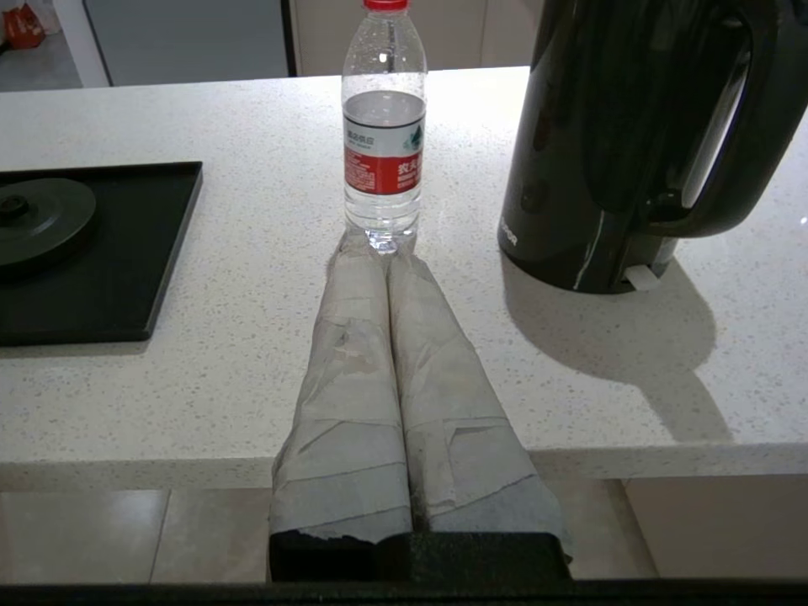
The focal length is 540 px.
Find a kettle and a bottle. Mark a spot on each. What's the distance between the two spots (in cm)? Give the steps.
Kettle: pixel (637, 144), depth ≈ 32.3 cm
Bottle: pixel (383, 135), depth ≈ 38.4 cm
Offset across the image ≈ 15.1 cm
Depth offset = 38.4 - 32.3 = 6.1 cm
Distance = √(offset across the image² + depth offset²) = √(15.1² + 6.1²) = 16.3 cm
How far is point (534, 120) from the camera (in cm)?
36.8
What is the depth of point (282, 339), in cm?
39.3
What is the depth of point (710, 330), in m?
0.383
